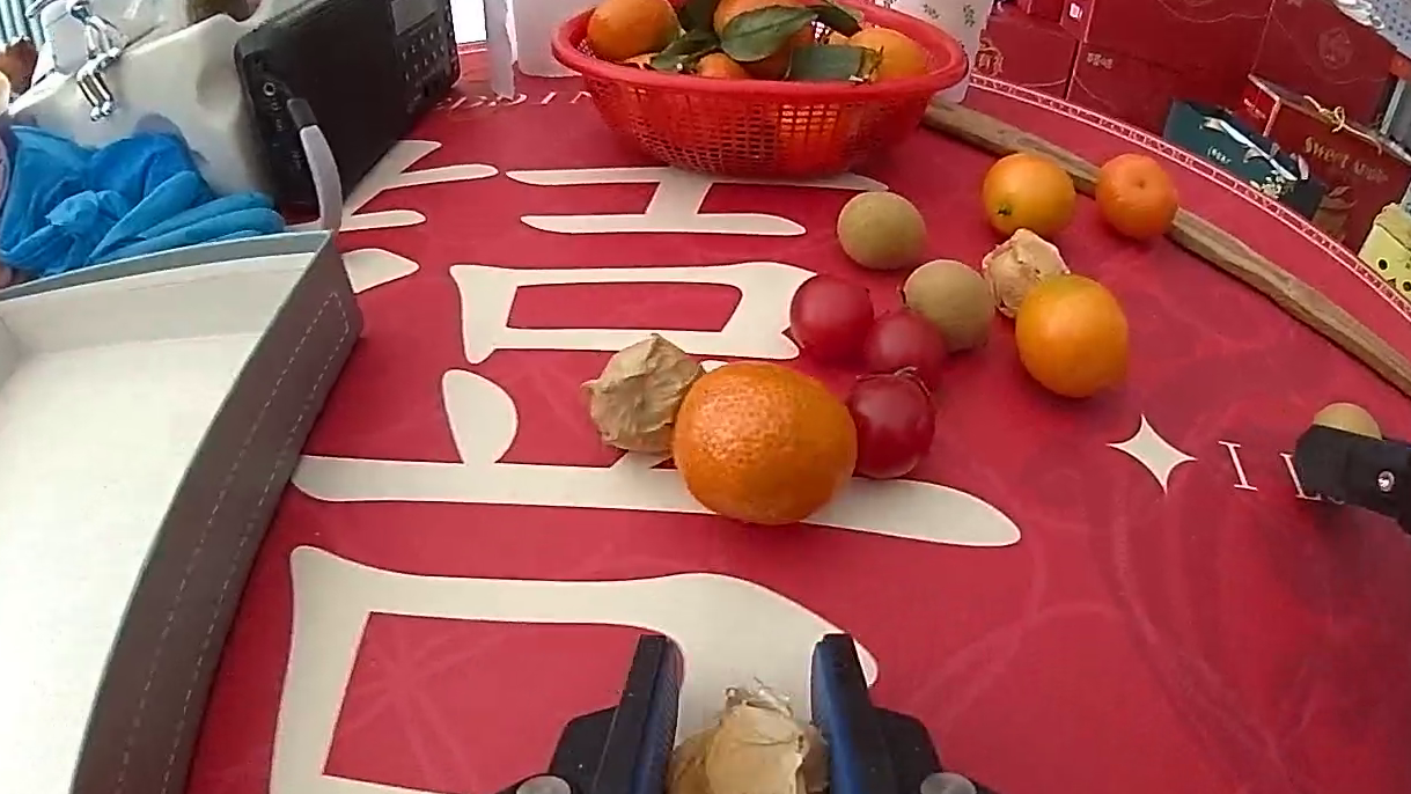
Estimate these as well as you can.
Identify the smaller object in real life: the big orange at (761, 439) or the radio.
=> big orange
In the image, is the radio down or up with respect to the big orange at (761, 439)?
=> up
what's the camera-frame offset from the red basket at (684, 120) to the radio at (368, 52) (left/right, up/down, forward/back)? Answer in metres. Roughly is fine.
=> 0.14 to the left, 0.06 up and 0.02 forward
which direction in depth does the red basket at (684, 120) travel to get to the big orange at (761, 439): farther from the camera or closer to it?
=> closer
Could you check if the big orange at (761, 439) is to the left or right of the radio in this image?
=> right
